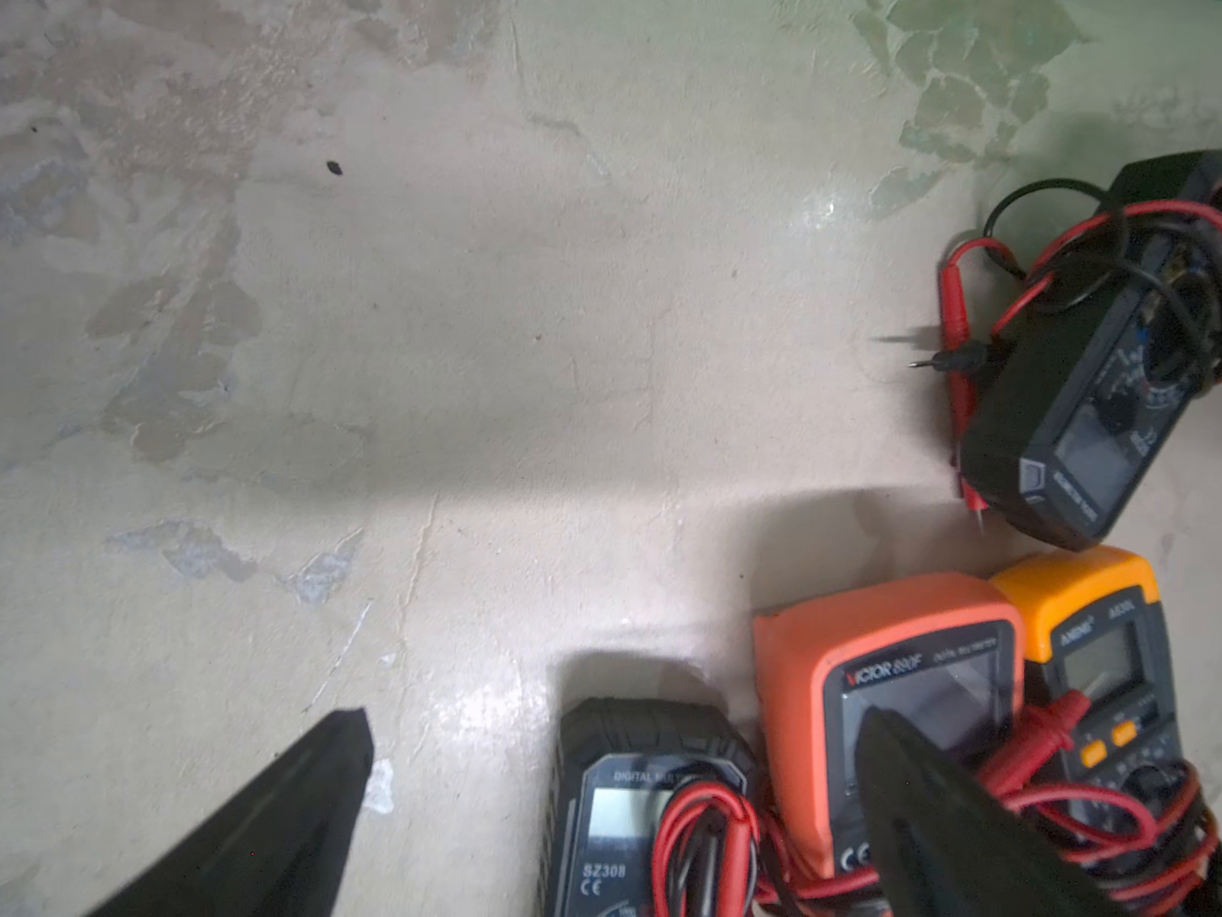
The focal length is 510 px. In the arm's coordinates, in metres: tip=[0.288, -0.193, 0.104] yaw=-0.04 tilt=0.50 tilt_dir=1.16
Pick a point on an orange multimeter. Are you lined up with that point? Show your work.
Orange multimeter: pixel (911, 644)
Going straight down, the gripper lands at: (574, 600)
Error right in the image ≈ 0.094 m
Error up in the image ≈ -0.004 m
Image right, in the arm's axes = (cos(yaw), sin(yaw)) = (cos(-0.04), sin(-0.04)) = (0.999, -0.040)
Image up, in the arm's axes = (-sin(yaw), cos(yaw)) = (0.040, 0.999)
Move = error right × image right + error up × image up = 0.094 × (0.999, -0.040) + (-0.004) × (0.040, 0.999) = (0.094, -0.008) m
Target = tip + move = (0.288, -0.193) + (0.094, -0.008) = (0.382, -0.201) m
Length of the move = √(0.094² + (-0.008)²) = 0.094 m
Lined up (within 0.02 m)? 0.094 ≥ 0.02, so no
